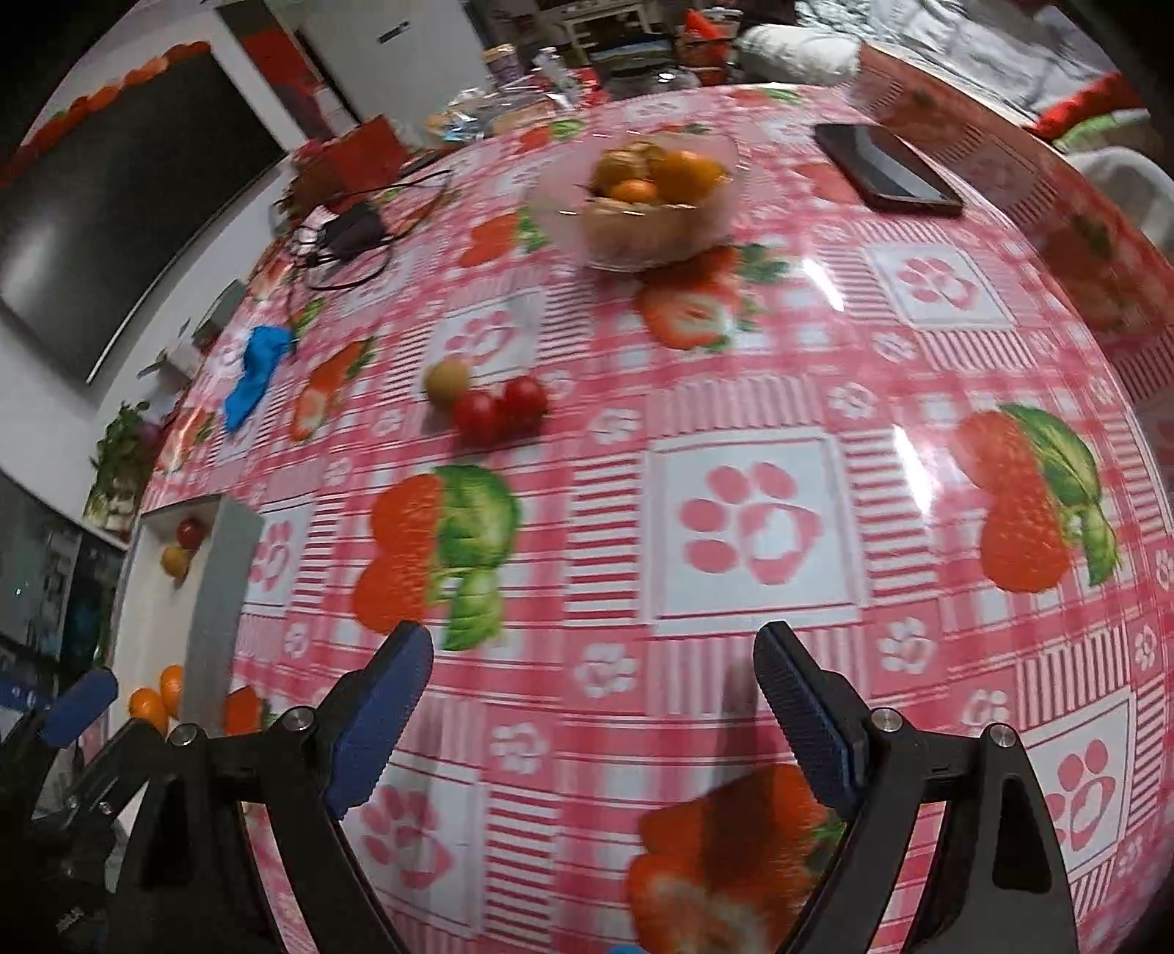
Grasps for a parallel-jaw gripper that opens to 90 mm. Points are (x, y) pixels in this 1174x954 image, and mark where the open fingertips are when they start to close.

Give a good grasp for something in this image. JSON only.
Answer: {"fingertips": [[508, 477], [510, 369]]}

